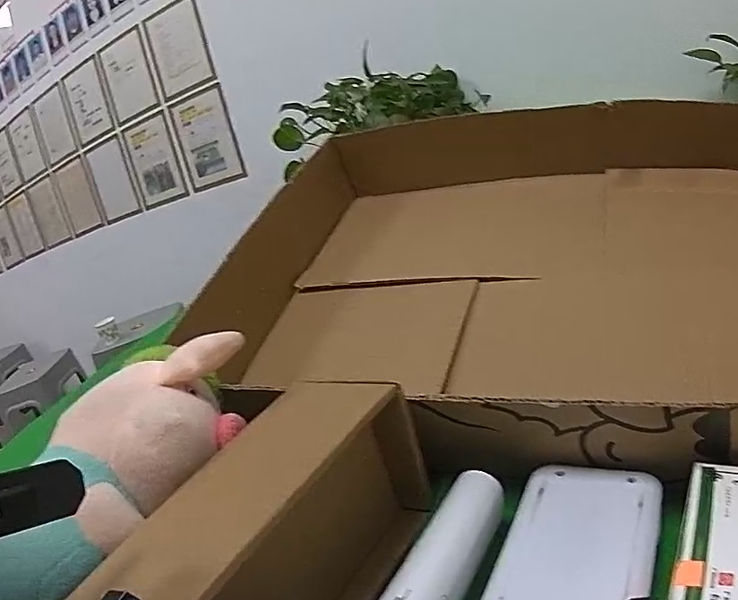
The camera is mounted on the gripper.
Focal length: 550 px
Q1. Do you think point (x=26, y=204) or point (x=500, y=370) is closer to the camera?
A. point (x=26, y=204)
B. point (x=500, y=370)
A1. B. point (x=500, y=370)

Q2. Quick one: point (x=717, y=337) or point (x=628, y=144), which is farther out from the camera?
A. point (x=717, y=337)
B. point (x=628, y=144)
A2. B. point (x=628, y=144)

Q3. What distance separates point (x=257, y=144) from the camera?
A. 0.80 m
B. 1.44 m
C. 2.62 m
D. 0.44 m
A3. B. 1.44 m

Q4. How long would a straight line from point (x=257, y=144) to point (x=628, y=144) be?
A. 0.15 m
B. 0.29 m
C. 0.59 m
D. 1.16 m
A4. D. 1.16 m

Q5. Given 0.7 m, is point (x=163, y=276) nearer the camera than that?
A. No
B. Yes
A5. A. No

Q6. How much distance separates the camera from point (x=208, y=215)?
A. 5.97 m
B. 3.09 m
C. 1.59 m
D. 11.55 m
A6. C. 1.59 m

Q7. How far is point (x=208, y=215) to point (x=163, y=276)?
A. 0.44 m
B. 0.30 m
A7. B. 0.30 m

